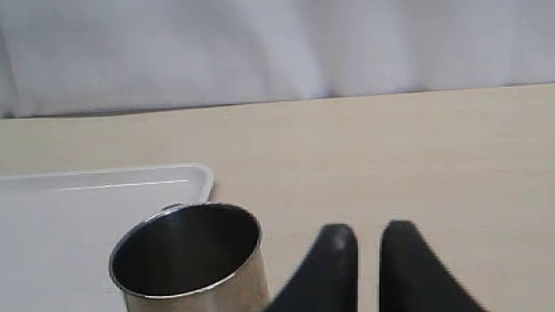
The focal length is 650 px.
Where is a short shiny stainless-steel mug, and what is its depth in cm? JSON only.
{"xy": [189, 267], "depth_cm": 40.9}
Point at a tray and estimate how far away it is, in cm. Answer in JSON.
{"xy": [17, 247], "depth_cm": 51.6}
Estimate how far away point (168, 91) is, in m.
0.730
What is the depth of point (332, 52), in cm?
70.0
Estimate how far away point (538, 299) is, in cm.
41.2
